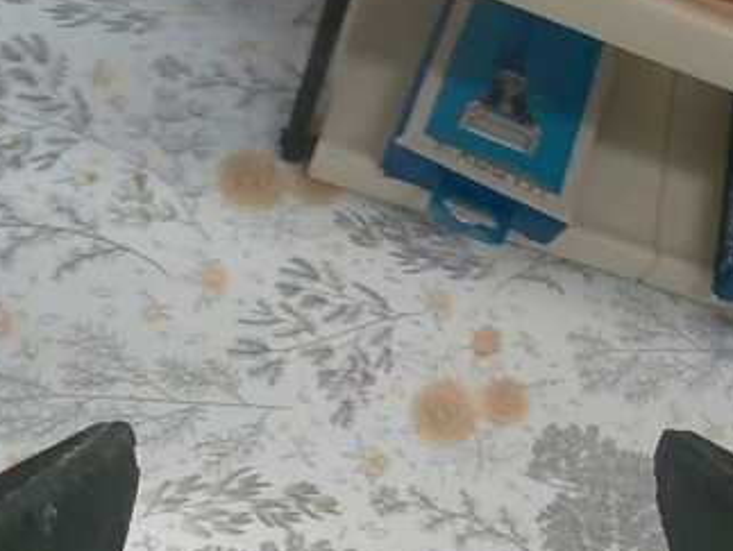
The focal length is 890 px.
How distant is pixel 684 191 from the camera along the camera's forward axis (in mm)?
597

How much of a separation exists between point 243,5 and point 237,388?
253 millimetres

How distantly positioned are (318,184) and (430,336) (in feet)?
0.383

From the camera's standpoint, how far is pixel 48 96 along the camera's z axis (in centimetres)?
53.7

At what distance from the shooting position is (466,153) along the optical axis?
0.521m

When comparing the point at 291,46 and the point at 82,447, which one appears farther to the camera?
the point at 291,46

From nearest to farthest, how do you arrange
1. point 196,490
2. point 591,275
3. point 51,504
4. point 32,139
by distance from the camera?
point 51,504
point 196,490
point 32,139
point 591,275

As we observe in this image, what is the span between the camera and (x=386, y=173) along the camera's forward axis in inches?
21.09

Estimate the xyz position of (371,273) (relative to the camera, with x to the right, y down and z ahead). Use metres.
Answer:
(0.003, -0.001, 0.549)

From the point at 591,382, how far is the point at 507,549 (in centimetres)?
12.2

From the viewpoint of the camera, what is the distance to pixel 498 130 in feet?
1.750

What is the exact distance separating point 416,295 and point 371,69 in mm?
144

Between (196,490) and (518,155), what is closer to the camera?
(196,490)

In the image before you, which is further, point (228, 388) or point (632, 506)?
point (632, 506)

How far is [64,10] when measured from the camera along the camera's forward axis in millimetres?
558

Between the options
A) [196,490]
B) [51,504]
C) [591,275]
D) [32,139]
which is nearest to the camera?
[51,504]

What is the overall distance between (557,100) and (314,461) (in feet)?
0.864

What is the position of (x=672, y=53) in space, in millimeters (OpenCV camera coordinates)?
(132, -96, 385)

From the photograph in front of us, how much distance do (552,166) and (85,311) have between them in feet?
0.926

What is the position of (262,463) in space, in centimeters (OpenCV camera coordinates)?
(-5.8, 10.5, 49.4)

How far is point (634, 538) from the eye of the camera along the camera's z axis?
53.3 cm

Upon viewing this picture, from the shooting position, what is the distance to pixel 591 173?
58.3 cm

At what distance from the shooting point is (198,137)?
1.809 feet
